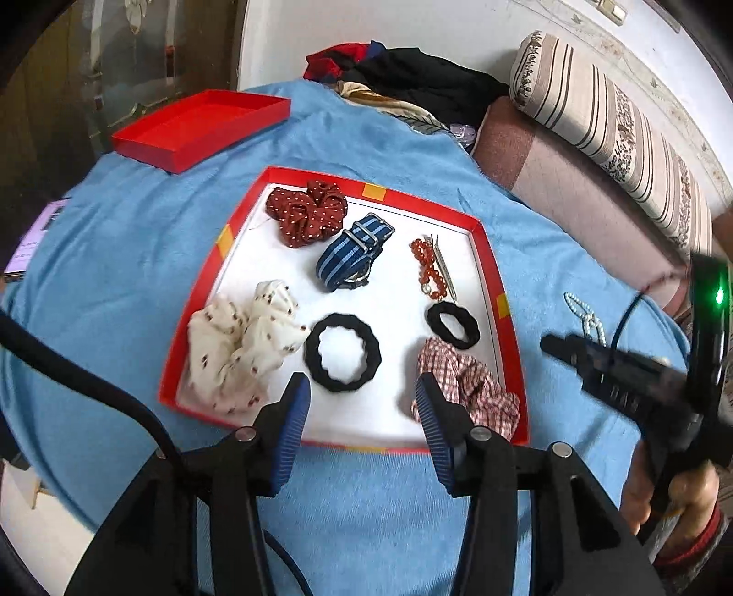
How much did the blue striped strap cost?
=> I can't tell the strap's price from a photo.
Which would the camera see as farther away: the surface at (x=550, y=209) or the surface at (x=476, y=274)?
=> the surface at (x=550, y=209)
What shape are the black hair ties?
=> Round rings
The blue striped watch strap @ (x=353, y=257) is how far from the camera? No need to be exact. Spell it out.
=> eighteen centimetres
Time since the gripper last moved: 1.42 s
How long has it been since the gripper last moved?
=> It has been 1.42 s since the gripper last moved.
Depth estimate for the red-rimmed white tray @ (x=482, y=240), please. No need to be exact. Spell it out.
=> thirty-one centimetres
How far away from the viewer does the red box lid @ (x=202, y=129) sit? No need to be exact. Spell it out.
=> thirty-four centimetres
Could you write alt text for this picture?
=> A gripper's two dark jaws point toward a tray of hair accessories on a blue cloth, with a hand holding a black device at the right.
